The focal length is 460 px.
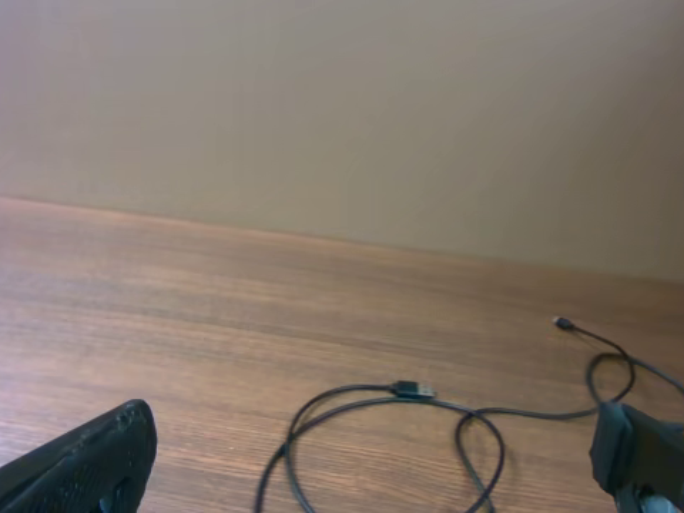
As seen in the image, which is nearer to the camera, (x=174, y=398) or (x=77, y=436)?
(x=77, y=436)

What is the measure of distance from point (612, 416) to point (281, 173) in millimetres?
554

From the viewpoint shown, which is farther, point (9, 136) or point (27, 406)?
point (9, 136)

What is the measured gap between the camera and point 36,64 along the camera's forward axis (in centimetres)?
59.3

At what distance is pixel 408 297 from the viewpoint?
0.51 meters

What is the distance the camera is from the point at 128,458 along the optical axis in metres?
0.09

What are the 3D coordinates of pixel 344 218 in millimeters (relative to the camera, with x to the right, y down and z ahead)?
(4, -51, 624)

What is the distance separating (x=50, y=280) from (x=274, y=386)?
0.28 meters

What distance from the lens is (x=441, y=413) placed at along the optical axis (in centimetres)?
35.2

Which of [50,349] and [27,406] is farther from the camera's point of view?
[50,349]

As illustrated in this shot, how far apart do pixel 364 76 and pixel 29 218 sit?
46.2cm

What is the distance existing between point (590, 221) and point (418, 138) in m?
0.25

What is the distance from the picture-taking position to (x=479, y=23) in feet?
1.63

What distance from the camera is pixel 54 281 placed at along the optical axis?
0.49 metres

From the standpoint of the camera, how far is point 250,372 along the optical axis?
383mm

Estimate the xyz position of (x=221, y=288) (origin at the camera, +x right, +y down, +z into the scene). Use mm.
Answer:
(-125, 34, 498)

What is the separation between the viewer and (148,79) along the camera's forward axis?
0.58 meters
